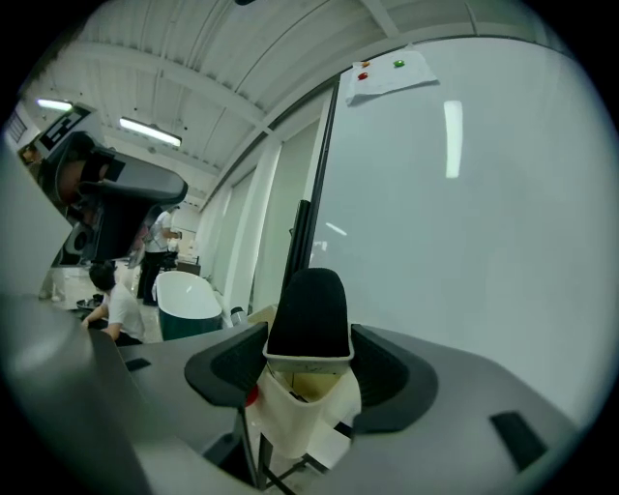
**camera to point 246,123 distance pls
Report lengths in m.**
The camera is 1.591 m from point 246,123.

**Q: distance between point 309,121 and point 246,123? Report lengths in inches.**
Looks like 41.8 in.

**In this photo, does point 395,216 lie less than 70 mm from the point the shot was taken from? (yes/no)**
No

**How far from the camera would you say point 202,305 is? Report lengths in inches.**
Depth: 53.4 in.

